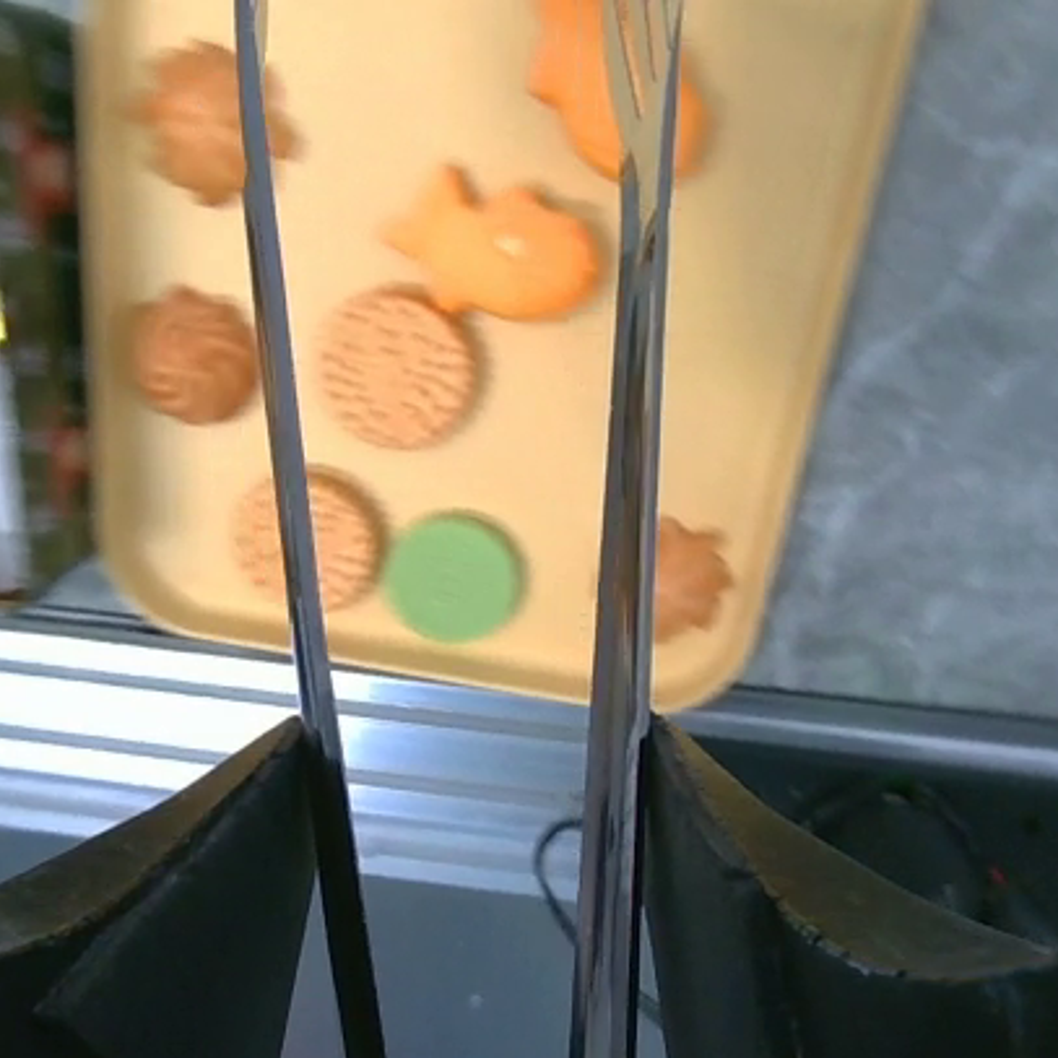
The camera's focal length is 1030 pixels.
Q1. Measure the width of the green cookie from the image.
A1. Around 1.8 inches, I'd say.

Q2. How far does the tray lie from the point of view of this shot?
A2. The depth is 12.0 inches.

